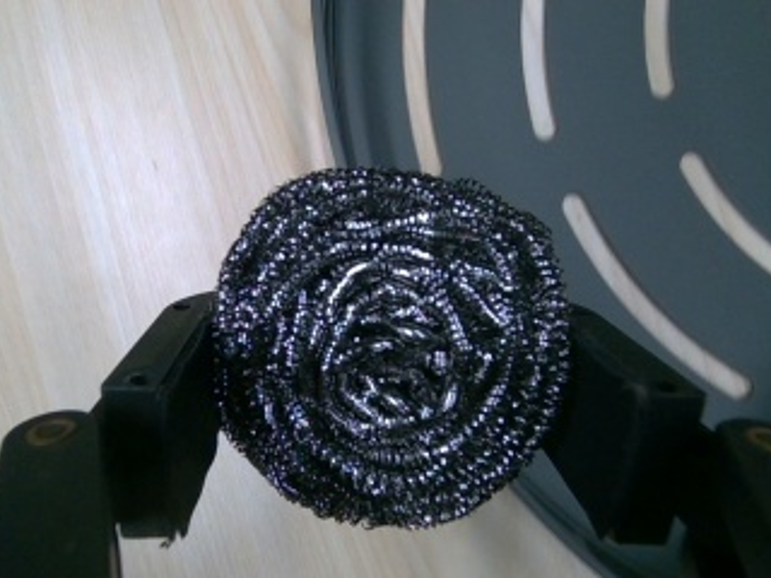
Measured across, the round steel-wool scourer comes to 1.8 inches.
